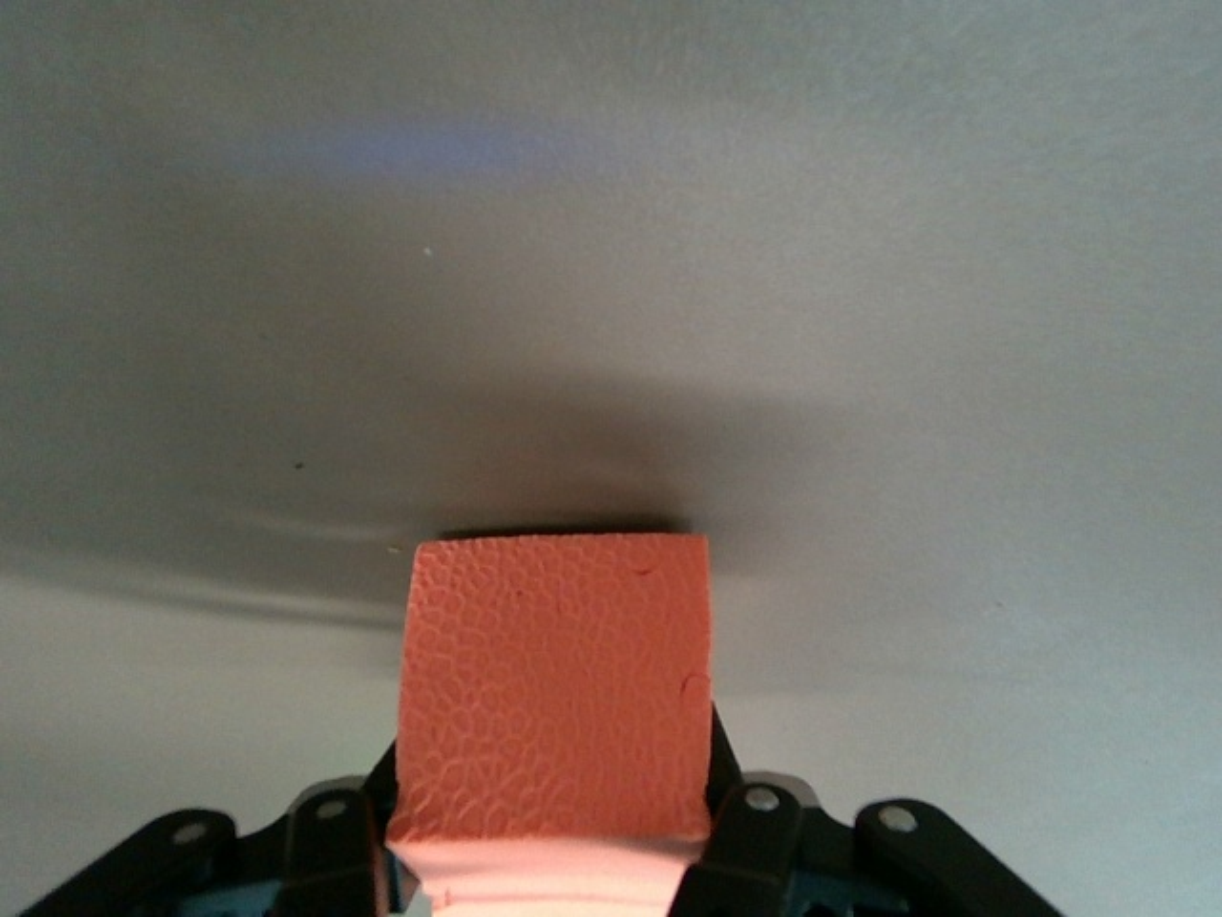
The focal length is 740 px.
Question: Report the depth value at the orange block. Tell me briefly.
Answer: Around 12.4 centimetres.

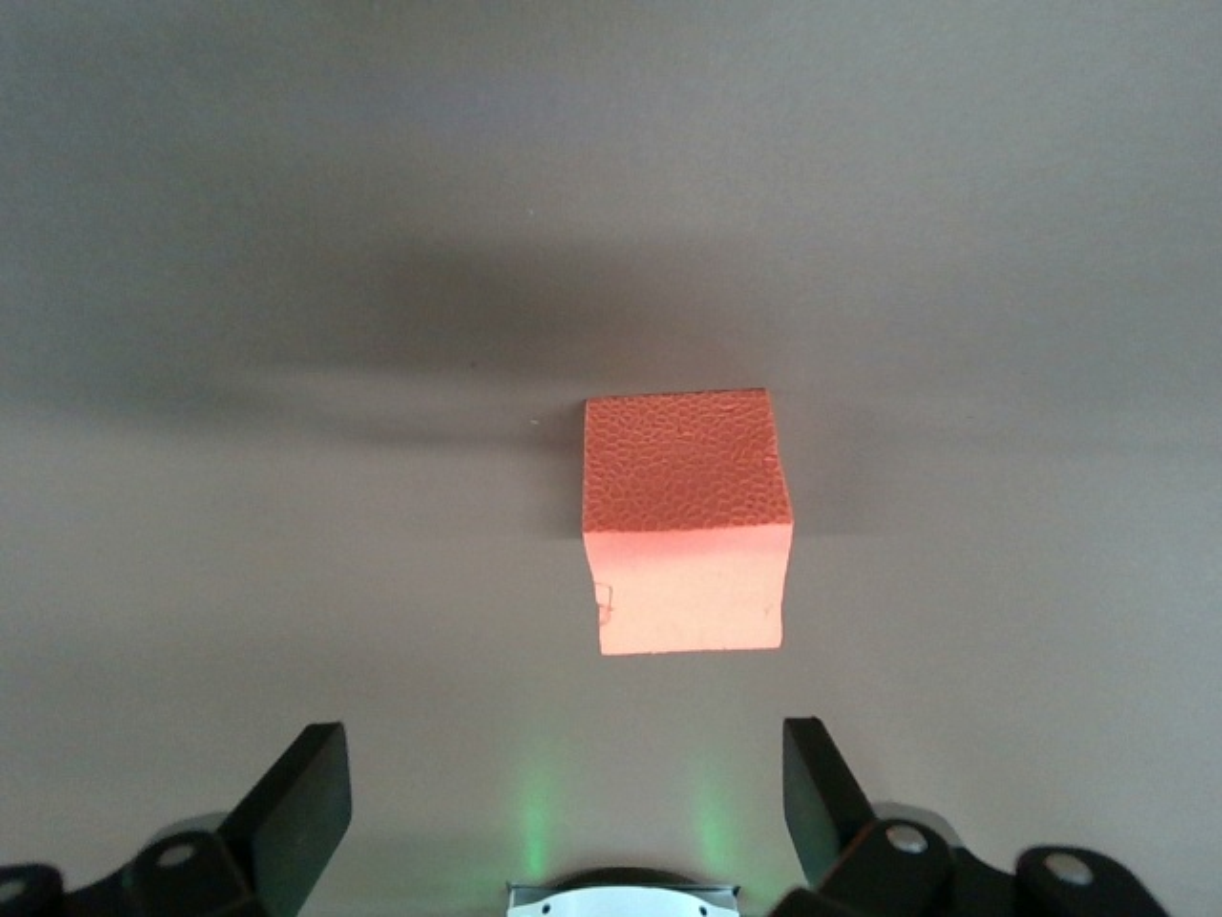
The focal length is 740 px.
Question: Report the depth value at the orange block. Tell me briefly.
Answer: Around 21.0 centimetres.

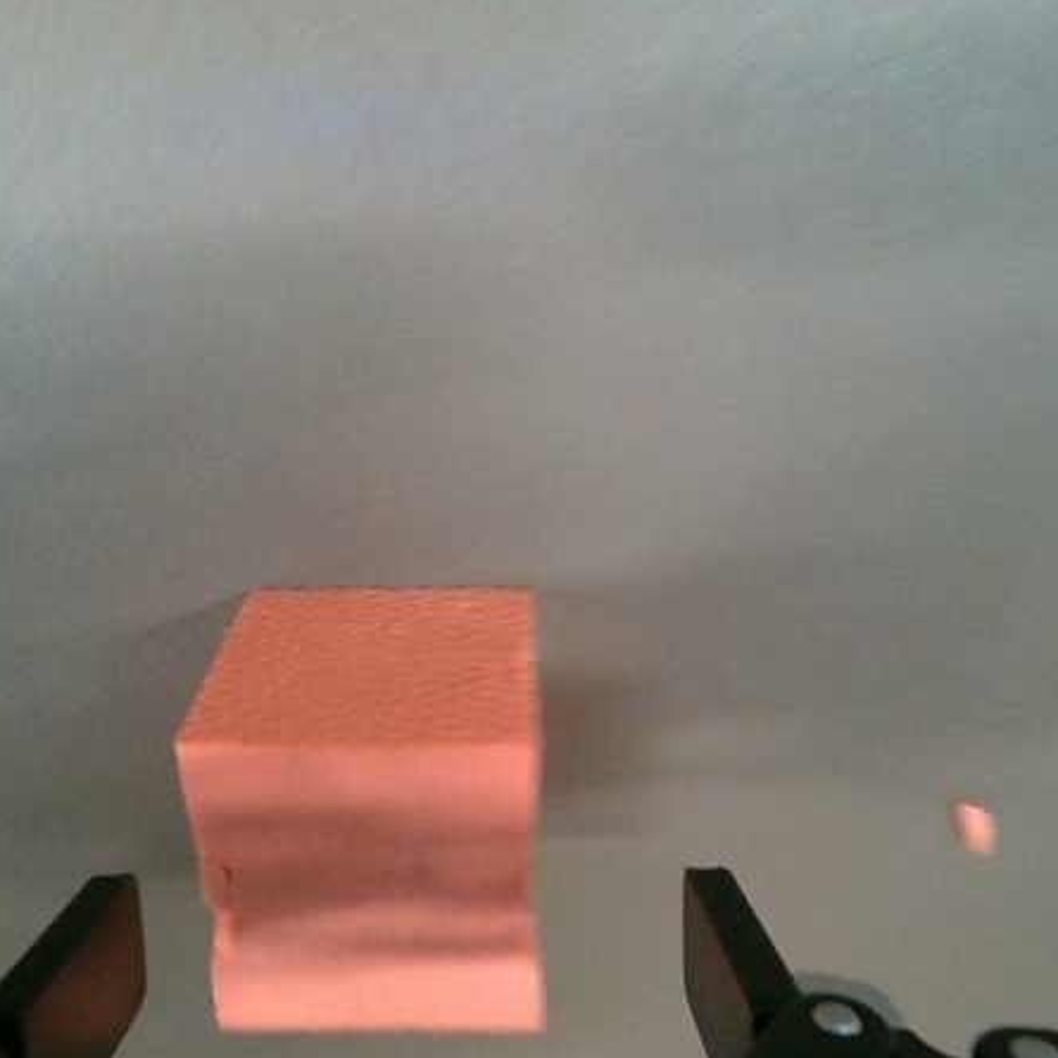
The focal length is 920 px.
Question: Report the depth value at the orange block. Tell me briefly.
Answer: Around 13.8 centimetres.

